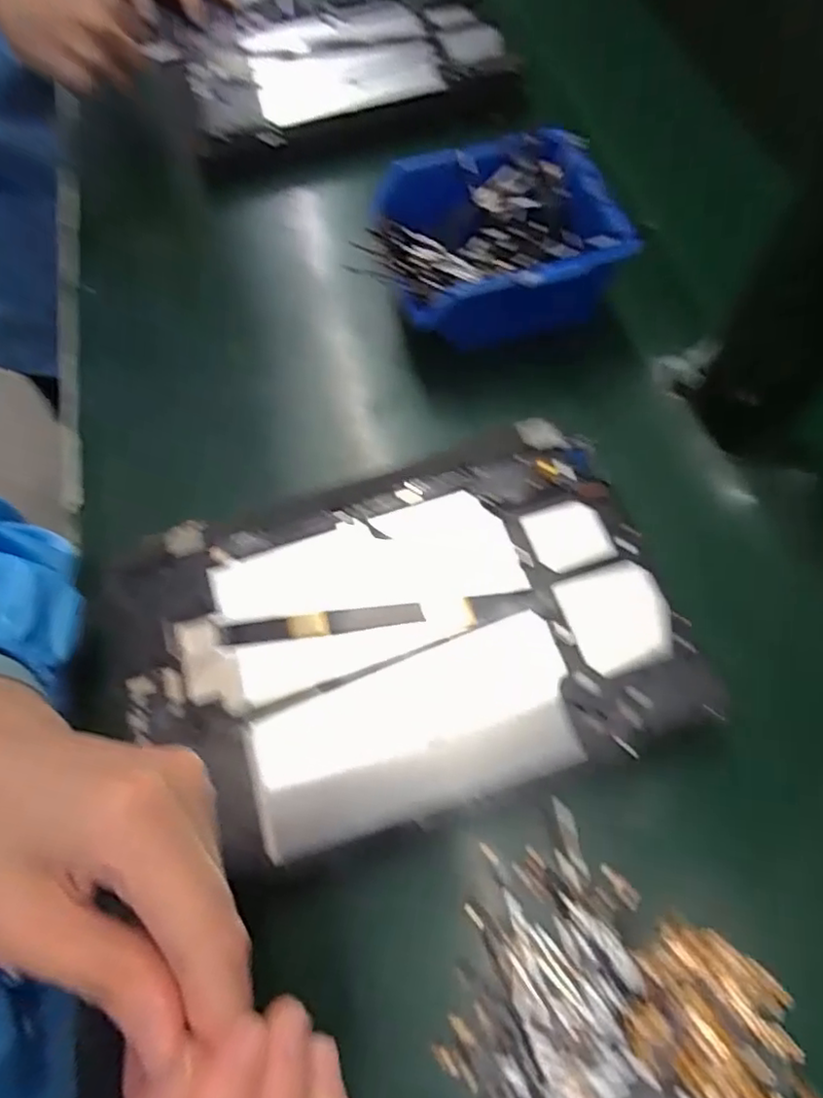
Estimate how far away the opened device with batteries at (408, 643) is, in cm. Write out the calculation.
Edge pixels: (103, 729), (648, 564)
True span ≈ 26.4 cm
Apparent span = √((648 - 103)² + (729 - 564)²) = 569 px
Focal length ≈ 650 px
Distance = focal length × true span / apparent span = 650 × 26.4 / 569 = 30.2 cm
